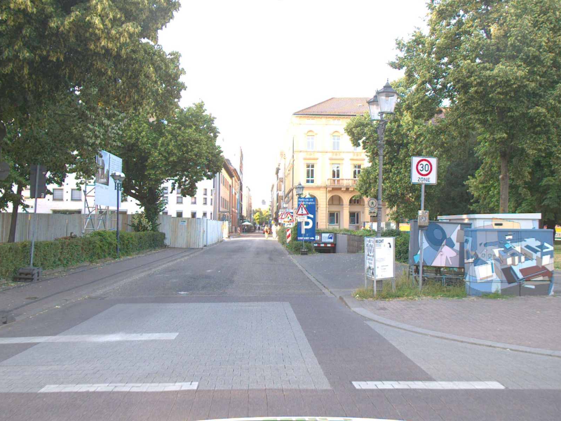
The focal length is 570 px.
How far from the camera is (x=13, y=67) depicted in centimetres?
1105

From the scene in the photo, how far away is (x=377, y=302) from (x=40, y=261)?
1071cm

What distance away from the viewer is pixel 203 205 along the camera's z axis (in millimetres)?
77632

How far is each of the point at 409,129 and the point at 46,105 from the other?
3532cm

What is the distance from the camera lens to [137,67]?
12136 mm

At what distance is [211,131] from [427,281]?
27987 mm

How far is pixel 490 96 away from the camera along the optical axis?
74.2 ft

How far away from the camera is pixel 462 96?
23.7 m

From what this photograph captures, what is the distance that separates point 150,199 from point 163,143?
5.45 metres

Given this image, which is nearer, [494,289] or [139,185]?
[494,289]

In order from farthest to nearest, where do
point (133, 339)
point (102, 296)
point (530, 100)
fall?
point (530, 100), point (102, 296), point (133, 339)

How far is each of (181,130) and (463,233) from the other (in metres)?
26.2

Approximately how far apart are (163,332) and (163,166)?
2508 cm

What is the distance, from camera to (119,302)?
41.1 feet

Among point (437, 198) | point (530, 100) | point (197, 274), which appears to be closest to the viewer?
point (197, 274)

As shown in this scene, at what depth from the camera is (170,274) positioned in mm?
19793

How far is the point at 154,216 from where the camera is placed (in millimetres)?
38019

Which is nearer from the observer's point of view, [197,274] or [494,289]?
[494,289]

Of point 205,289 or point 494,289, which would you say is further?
point 205,289

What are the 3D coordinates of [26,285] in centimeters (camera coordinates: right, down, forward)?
(-650, 183, 1447)

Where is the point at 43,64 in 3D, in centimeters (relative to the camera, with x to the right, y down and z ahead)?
(-514, -302, 1223)

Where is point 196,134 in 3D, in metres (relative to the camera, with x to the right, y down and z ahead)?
(-5.16, -4.45, 34.86)

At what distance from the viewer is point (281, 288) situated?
15.4 m
